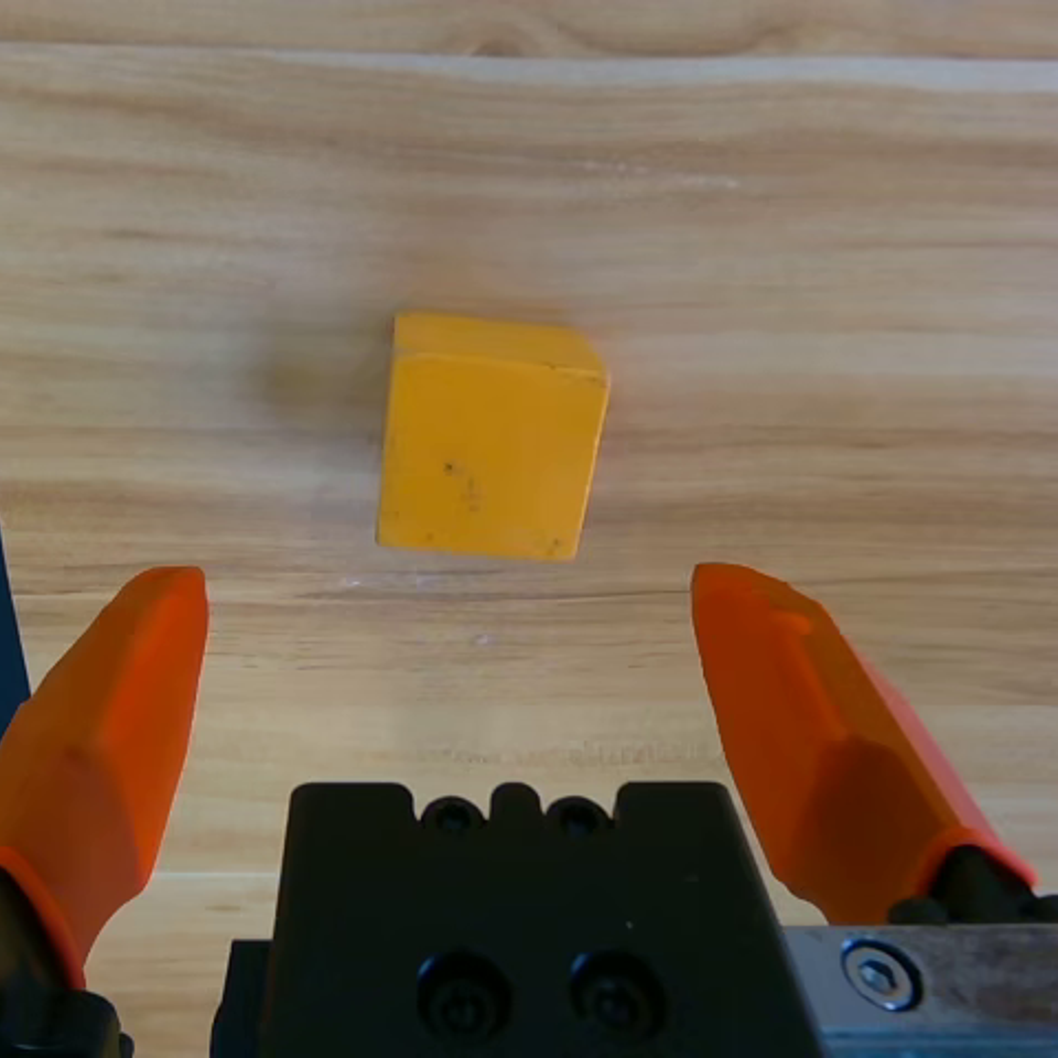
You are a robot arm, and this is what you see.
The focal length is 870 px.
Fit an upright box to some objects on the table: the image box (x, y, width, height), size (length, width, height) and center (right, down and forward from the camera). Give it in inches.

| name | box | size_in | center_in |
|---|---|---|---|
| yellow wooden block | [377, 313, 231, 247] | [1.6, 1.6, 1.5] | [-0.4, -0.9, 7.2] |

